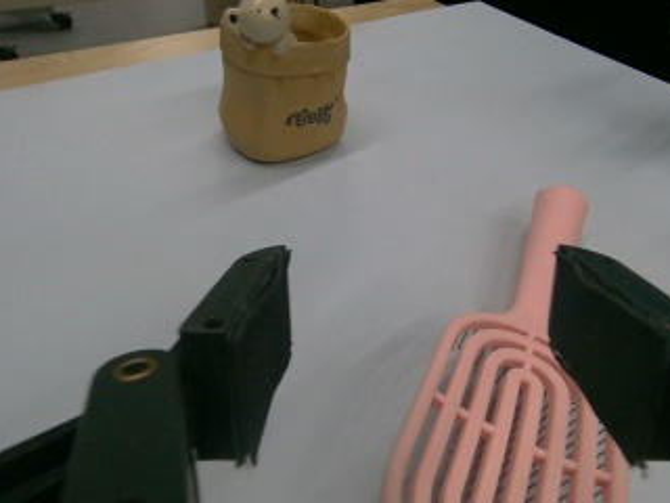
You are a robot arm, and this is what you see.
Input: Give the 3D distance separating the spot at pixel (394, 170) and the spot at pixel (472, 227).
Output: about 6.9 centimetres
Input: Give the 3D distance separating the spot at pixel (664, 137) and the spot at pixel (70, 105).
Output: about 48.1 centimetres
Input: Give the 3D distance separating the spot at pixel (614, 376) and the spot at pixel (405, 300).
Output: about 15.7 centimetres
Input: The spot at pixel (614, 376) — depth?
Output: about 7.5 centimetres
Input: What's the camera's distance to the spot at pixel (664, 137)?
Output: about 37.7 centimetres
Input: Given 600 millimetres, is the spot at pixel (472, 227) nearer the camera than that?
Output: yes
